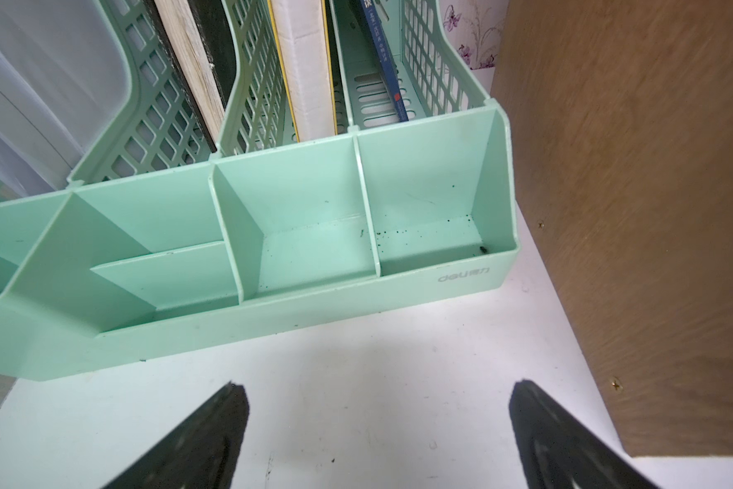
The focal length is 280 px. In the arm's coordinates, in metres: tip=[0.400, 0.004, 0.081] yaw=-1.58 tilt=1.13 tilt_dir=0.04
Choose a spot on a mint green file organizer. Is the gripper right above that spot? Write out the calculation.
Mint green file organizer: pixel (280, 236)
Spot straight below the gripper: (394, 422)
Gap right in the image: about -0.076 m
Gap up in the image: about 0.105 m
Image right, in the arm's axes = (cos(yaw), sin(yaw)) = (cos(-1.58), sin(-1.58)) = (-0.009, -1.000)
Image up, in the arm's axes = (-sin(yaw), cos(yaw)) = (1.000, -0.009)
Move = gap right * image right + gap up * image up = -0.076 * (-0.009, -1.000) + 0.105 * (1.000, -0.009) = (0.106, 0.075) m
Target = tip + move = (0.400, 0.004) + (0.106, 0.075) = (0.506, 0.079) m
Length of the move = sqrt(0.106^2 + 0.075^2) = 0.130 m
Lined up (within 0.02 m)? 0.130 >= 0.02, so no
